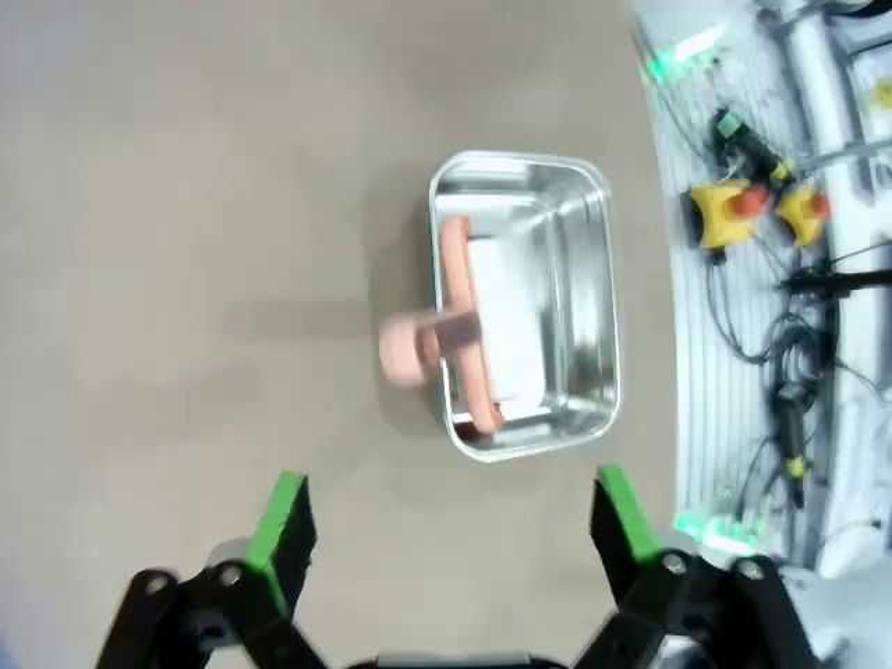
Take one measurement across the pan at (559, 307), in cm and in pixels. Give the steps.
Physical size ≈ 19.1 cm
Edge pixels: (519, 152), (530, 454)
Size in the image = √((530 − 519)² + (454 − 152)²) = 302 px
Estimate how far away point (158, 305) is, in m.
0.28
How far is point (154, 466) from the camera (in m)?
0.28
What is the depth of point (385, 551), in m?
0.34
